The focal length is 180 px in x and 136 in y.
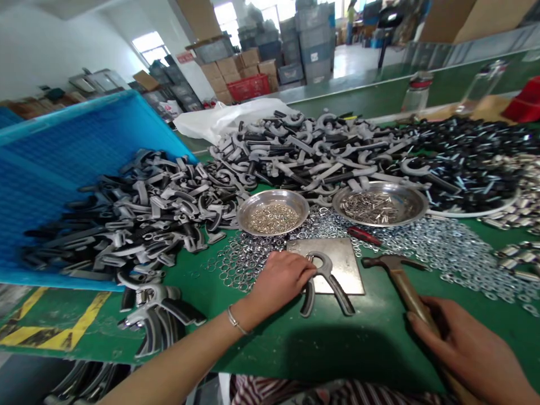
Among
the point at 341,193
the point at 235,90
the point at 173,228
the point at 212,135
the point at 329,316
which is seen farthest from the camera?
the point at 235,90

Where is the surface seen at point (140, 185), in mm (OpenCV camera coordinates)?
(-390, -68, 549)

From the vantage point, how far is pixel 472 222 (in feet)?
1.178

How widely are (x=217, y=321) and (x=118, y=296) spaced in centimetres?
35.9

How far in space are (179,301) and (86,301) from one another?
32.0cm

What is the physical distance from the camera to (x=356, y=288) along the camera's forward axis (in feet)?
1.048

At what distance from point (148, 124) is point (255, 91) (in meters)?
2.924

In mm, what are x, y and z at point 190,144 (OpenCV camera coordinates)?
(-519, -504, 1210)

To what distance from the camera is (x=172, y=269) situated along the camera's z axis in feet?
1.543

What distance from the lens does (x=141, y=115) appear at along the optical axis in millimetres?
573

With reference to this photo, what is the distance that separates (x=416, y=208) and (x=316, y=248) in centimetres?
24.1

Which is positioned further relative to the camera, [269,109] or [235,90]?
[235,90]

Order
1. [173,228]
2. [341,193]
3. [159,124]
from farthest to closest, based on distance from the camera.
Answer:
[159,124], [173,228], [341,193]

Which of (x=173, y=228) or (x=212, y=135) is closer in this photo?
(x=173, y=228)

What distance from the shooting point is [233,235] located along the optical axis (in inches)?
19.77

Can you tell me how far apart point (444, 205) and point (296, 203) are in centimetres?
34.5

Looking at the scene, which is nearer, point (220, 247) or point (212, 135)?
point (220, 247)

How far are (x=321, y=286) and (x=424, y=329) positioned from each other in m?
0.160

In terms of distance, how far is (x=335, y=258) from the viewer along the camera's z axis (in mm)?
364

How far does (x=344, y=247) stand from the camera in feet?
1.250

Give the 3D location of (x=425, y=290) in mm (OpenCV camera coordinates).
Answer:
(272, 207, 284)

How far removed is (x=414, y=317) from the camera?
24.8 cm

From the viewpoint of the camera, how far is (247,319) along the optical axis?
24.3cm
